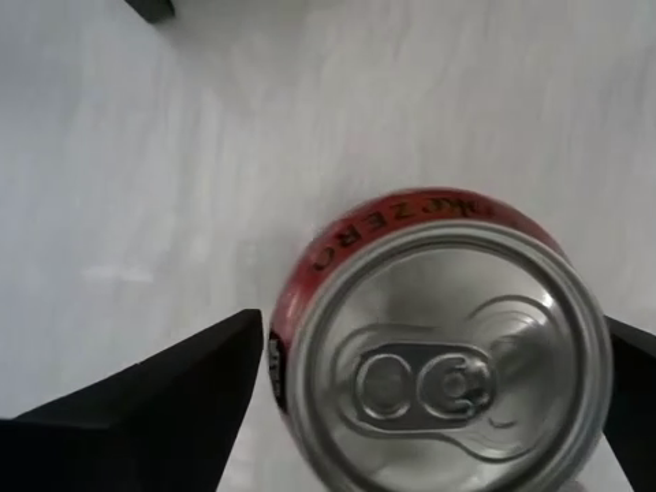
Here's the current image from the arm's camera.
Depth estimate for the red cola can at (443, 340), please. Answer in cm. 7.7 cm
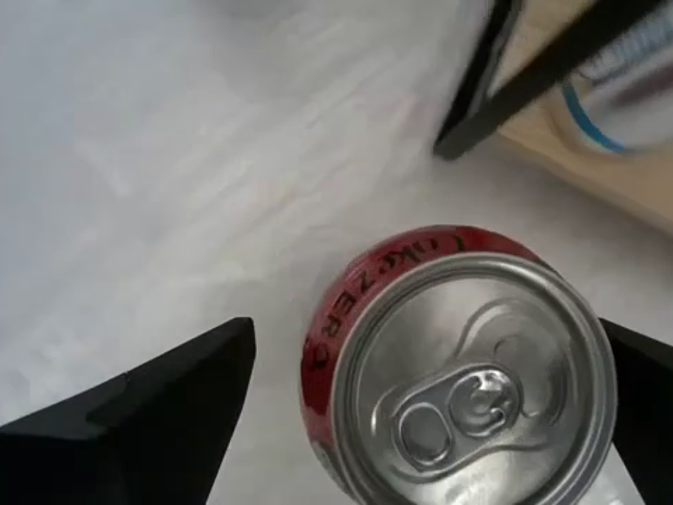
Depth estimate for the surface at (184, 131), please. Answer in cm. 19.8 cm
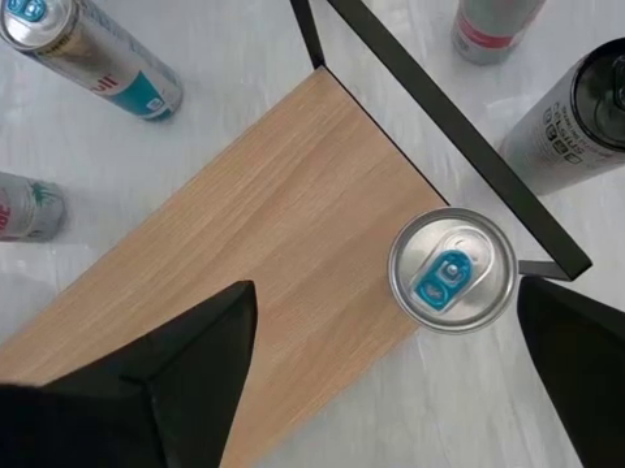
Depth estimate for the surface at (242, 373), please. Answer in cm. 9.5 cm
